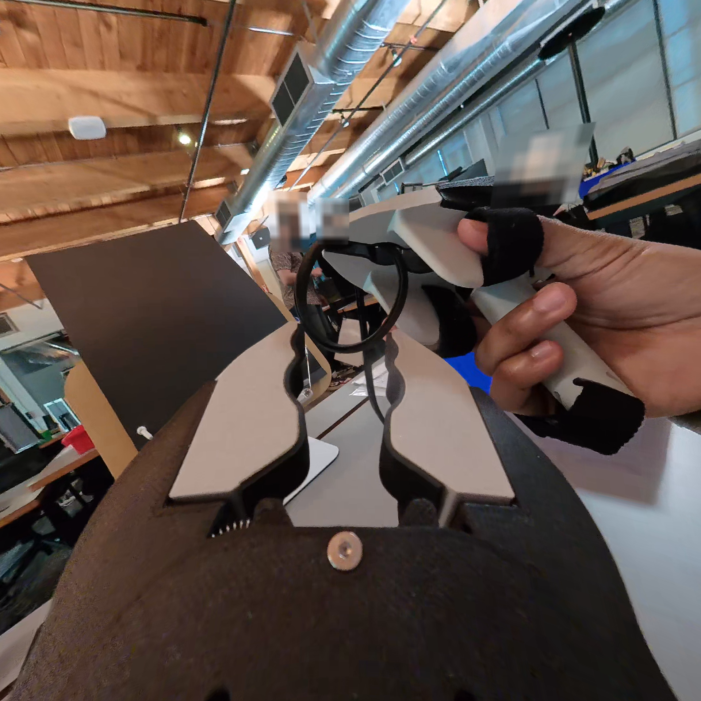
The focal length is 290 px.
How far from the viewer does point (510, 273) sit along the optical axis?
134 mm

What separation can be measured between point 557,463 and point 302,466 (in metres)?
0.37

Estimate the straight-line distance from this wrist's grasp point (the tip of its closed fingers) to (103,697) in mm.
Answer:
123

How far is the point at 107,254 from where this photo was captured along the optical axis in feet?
1.73

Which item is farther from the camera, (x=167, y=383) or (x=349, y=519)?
(x=167, y=383)

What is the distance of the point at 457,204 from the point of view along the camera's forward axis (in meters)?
0.14

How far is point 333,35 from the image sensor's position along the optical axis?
2.33 meters

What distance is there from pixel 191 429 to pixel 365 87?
227.52 inches

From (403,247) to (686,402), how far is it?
0.449 ft

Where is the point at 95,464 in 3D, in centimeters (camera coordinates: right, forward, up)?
(-134.2, 154.6, -60.2)

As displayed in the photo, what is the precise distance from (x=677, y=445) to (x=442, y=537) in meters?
0.40

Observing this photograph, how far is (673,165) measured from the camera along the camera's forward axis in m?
1.10

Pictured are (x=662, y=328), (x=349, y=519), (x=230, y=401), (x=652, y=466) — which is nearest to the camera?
(x=230, y=401)

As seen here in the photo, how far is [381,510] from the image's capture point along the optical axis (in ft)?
1.24

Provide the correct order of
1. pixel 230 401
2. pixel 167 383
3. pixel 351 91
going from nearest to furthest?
pixel 230 401 < pixel 167 383 < pixel 351 91

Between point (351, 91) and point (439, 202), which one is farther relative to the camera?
point (351, 91)

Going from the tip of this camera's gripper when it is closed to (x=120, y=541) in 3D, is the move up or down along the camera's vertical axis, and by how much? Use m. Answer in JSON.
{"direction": "down", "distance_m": 0.045}

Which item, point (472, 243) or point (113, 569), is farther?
point (472, 243)

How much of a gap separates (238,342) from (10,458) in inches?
97.65

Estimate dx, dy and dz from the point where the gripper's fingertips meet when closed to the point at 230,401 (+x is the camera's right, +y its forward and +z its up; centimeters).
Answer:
(-3.4, -5.8, -2.4)

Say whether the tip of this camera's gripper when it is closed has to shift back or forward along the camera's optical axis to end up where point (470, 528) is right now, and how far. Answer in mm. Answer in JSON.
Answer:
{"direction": "back", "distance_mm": 87}

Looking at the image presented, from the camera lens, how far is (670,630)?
18.8 cm

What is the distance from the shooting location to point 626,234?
1295 millimetres

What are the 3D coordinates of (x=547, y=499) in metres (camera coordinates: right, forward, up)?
(0.041, 0.061, -0.031)

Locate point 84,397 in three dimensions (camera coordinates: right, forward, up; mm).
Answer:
(-355, 393, -63)

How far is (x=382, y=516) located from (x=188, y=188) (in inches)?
182.07

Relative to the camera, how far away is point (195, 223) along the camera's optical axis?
62.8cm
